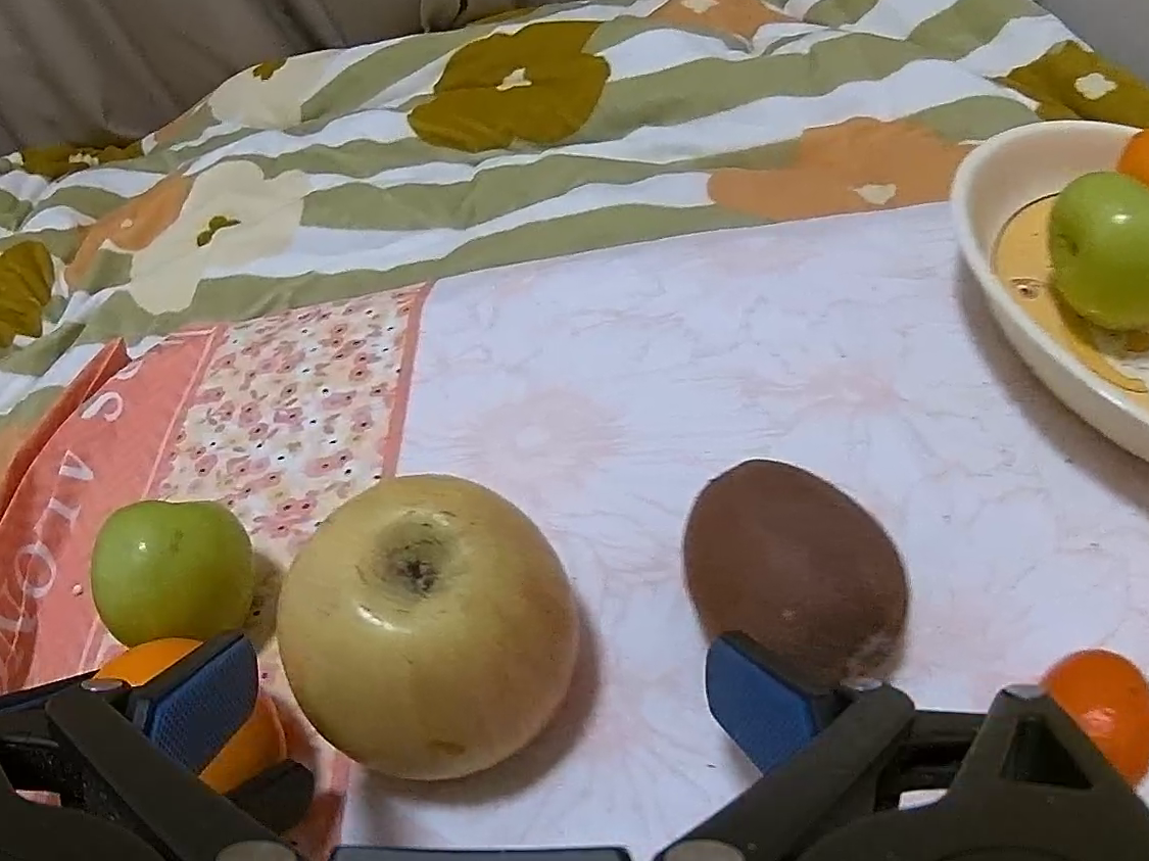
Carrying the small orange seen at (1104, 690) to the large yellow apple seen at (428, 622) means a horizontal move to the left in the frame.
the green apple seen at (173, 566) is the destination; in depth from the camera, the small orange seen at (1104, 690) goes farther
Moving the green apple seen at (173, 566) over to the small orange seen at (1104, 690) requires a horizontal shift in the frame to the right.
